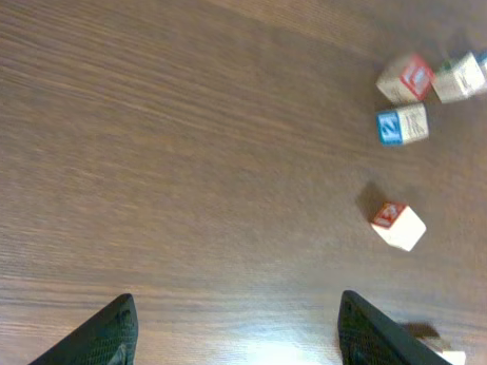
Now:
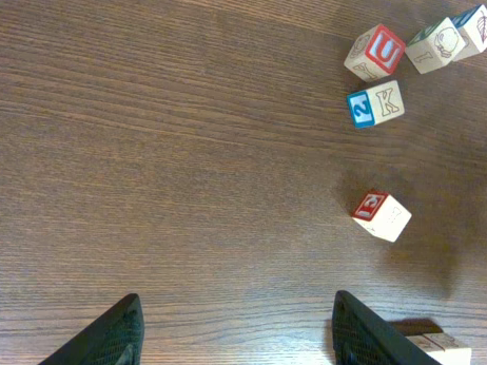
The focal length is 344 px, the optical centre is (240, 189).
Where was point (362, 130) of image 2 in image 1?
[387, 146]
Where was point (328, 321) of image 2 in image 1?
[336, 318]
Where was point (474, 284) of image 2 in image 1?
[470, 296]
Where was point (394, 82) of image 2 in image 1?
[422, 107]
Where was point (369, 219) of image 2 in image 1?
[388, 228]
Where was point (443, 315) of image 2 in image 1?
[441, 321]
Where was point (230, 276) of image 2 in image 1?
[259, 269]
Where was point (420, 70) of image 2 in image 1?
[441, 98]
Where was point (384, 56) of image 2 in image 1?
[415, 83]
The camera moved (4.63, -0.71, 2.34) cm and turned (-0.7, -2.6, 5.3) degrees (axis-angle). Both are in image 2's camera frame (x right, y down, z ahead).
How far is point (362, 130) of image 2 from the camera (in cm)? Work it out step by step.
In image 1: (387, 146)
Lens distortion: small
Corrected for the turn = (387, 146) rotated by (0.7, 2.6, -5.3) degrees = (401, 126)
Parallax in x = 401 - 362 = 39 px
Pixels from centre = 401 - 240 = 161 px
Depth = (focal length × move right - pixels from centre × move ahead) / parallax = (344 × 4.63 - 161 × 2.34) / 39 = (1592.72 - 376.74) / 39 = 1215.98 / 39 = 31.2 cm
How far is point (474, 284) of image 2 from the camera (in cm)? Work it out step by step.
In image 1: (470, 296)
Lens distortion: small
Corrected for the turn = (470, 296) rotated by (0.7, 2.6, -5.3) degrees = (502, 272)
Parallax in x = 502 - 474 = 28 px
Pixels from centre = 502 - 240 = 262 px
Depth = (focal length × move right - pixels from centre × move ahead) / parallax = (344 × 4.63 - 262 × 2.34) / 28 = (1592.72 - 613.08) / 28 = 979.64 / 28 = 35.0 cm
